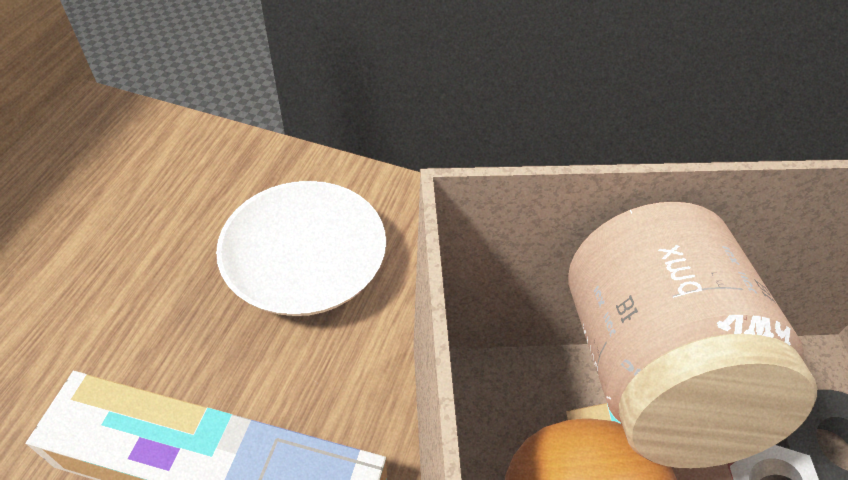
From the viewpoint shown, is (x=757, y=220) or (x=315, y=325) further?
(x=315, y=325)

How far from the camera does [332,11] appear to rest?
2.866 feet

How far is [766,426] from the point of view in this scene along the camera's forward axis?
279mm

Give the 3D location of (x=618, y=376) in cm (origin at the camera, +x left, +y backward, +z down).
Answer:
(-8.2, -28.0, 5.8)

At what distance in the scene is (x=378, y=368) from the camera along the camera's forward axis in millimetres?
434

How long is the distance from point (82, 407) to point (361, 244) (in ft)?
0.67

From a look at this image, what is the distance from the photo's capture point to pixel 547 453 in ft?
0.99

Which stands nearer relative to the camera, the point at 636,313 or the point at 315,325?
the point at 636,313

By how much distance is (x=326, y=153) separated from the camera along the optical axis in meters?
0.56

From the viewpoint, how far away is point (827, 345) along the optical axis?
0.45m

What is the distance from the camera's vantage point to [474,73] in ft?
2.86

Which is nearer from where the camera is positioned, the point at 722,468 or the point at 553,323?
the point at 722,468

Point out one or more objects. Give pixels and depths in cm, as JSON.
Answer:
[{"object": "jar", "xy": [688, 338], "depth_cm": 26.3}]

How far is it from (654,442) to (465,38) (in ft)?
2.14

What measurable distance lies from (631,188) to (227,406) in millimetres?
275

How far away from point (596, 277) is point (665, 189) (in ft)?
0.19

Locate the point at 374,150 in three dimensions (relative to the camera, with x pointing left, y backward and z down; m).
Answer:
(0.079, -1.049, -0.142)

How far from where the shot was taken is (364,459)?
35.7cm
